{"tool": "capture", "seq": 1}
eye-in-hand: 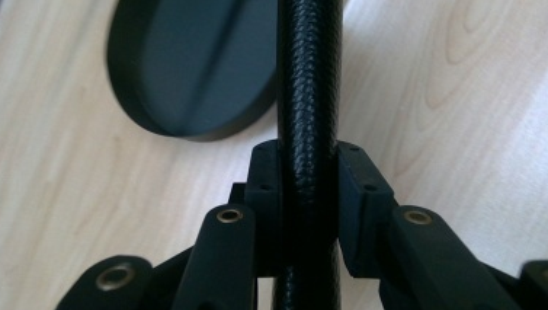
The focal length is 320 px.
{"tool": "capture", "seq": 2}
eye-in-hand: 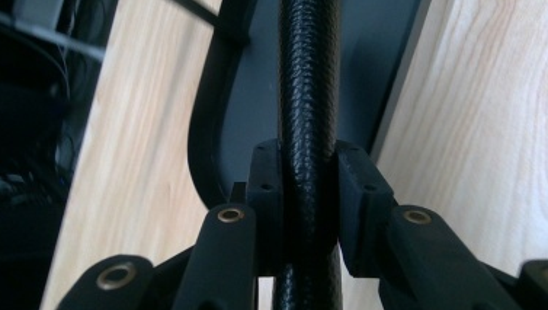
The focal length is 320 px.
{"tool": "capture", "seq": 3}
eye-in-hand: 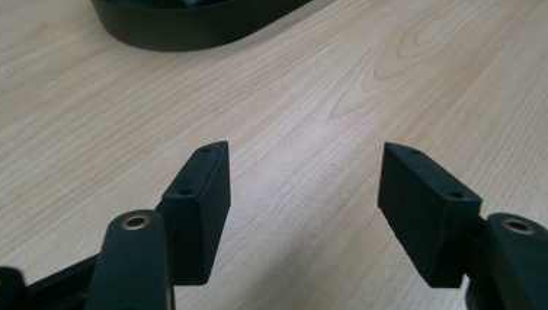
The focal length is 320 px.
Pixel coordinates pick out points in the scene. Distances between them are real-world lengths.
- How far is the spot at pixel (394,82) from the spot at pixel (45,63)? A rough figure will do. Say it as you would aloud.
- twenty-three centimetres
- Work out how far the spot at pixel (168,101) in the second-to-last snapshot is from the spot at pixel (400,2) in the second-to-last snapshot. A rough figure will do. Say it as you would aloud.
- twenty-three centimetres
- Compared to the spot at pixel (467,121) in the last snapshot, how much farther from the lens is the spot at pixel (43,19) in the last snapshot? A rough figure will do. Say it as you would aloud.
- seven centimetres
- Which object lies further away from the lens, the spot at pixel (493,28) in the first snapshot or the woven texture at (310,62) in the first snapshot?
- the spot at pixel (493,28) in the first snapshot
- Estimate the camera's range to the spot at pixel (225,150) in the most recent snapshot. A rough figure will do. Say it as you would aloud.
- ten centimetres
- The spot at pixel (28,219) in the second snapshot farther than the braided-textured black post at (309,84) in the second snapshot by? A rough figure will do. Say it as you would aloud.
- one hundred nine centimetres
